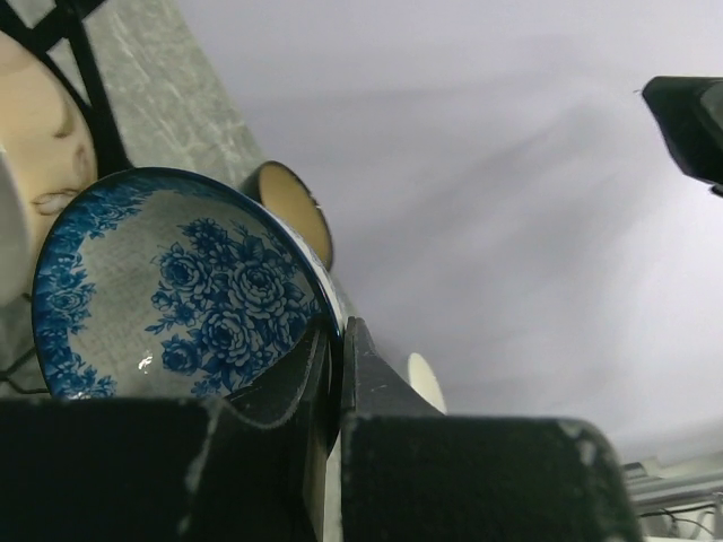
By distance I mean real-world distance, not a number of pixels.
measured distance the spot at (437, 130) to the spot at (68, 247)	19.0in
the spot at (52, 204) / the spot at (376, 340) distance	22.8in
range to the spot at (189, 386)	6.6in
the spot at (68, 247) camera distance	6.1in
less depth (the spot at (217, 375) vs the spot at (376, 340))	The spot at (217, 375)
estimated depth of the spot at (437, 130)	22.0in
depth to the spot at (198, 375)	6.6in
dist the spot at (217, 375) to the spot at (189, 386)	0.5in
